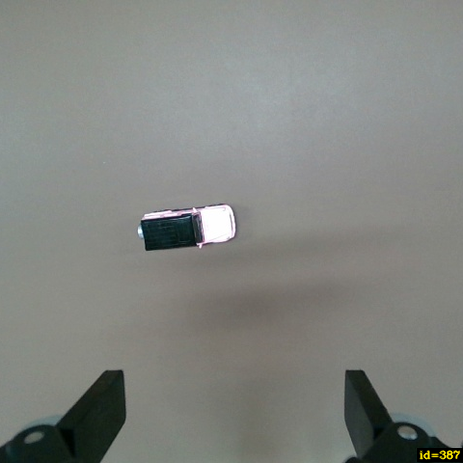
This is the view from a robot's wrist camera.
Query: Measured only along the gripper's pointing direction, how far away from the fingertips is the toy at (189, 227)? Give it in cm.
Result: 33.5 cm
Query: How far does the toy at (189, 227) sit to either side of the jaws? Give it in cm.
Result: left: 8.3 cm
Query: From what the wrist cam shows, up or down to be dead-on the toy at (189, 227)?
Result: up
